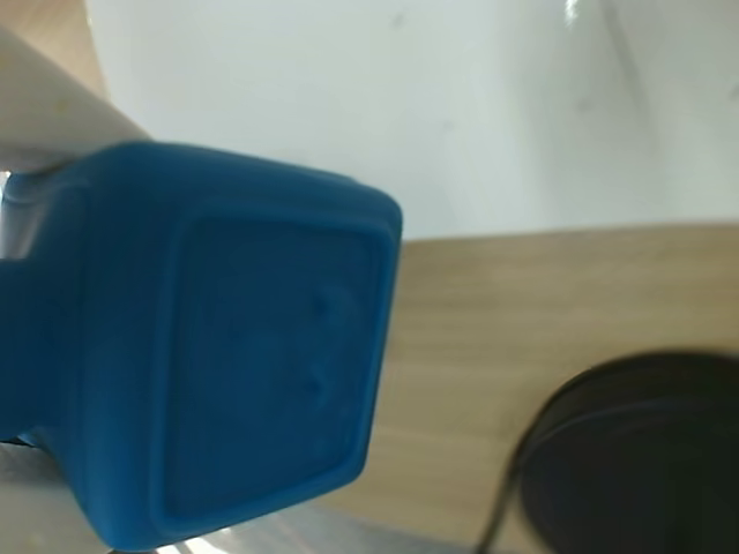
**Question:** Where along the depth axis is the point at (143, 35), counting from the camera? (Unit: inches)
**Answer:** About 9.6 inches

